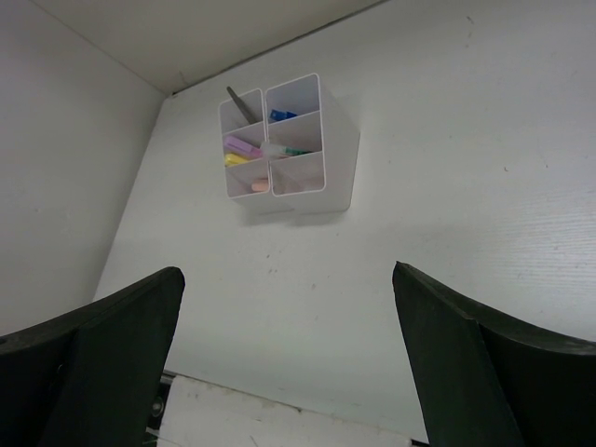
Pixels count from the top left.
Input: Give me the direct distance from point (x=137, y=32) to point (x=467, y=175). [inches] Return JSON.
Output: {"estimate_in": 33.3}
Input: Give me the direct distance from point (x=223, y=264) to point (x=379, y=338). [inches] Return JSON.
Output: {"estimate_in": 12.6}
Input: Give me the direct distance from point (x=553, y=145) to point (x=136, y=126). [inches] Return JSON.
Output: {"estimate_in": 39.1}
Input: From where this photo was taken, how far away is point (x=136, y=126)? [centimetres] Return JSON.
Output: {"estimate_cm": 103.4}
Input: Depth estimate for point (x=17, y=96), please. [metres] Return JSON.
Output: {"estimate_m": 0.814}
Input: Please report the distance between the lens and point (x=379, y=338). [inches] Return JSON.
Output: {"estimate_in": 17.5}
